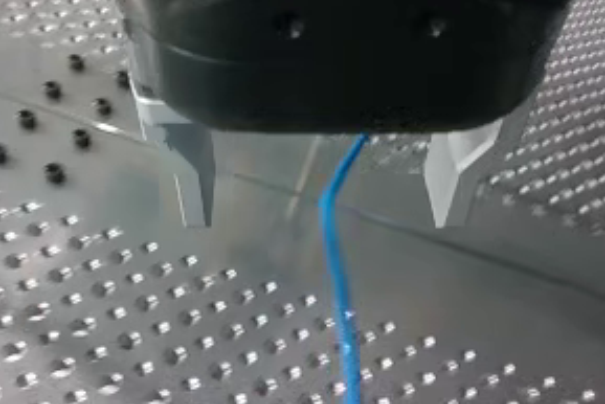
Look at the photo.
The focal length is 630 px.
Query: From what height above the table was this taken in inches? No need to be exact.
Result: It's 10 in up.
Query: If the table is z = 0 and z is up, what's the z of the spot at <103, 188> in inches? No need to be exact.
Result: Its height is 0 in.
